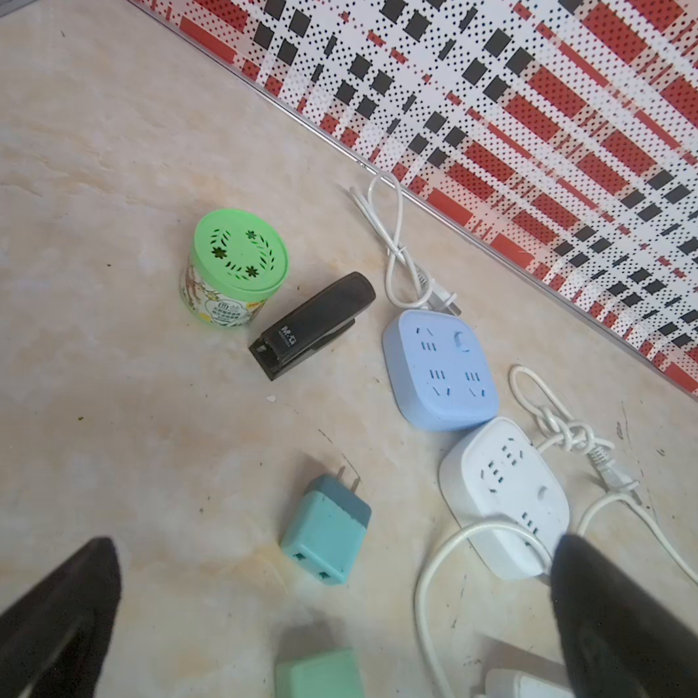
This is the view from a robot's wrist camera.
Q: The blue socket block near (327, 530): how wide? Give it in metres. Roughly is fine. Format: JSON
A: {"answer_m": 0.04}
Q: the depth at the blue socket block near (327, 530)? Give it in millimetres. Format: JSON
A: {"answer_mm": 265}
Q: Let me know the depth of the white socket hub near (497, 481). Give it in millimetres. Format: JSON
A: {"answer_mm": 349}
